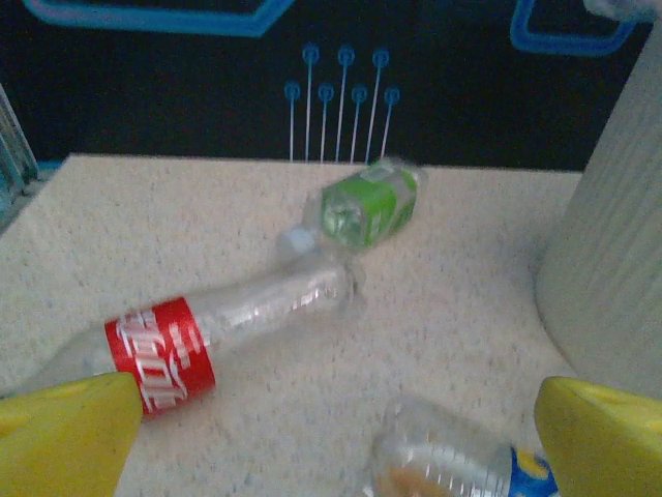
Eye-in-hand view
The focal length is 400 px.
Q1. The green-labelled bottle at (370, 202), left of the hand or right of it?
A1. right

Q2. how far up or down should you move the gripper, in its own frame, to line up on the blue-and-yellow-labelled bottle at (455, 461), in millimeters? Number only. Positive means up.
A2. -102

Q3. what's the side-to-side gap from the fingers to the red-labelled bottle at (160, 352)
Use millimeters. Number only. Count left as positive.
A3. 96

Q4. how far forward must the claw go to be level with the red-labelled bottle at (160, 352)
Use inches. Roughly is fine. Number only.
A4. 4

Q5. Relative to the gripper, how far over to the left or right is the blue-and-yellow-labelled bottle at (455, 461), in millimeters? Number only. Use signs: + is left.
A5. -56

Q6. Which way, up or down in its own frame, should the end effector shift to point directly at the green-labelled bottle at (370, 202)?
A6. down

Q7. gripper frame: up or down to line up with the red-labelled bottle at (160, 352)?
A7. down

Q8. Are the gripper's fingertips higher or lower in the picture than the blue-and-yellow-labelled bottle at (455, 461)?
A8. Higher

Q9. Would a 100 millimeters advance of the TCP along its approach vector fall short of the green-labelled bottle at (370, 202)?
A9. Yes

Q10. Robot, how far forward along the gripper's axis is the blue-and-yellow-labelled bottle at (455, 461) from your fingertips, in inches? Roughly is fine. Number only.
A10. 2

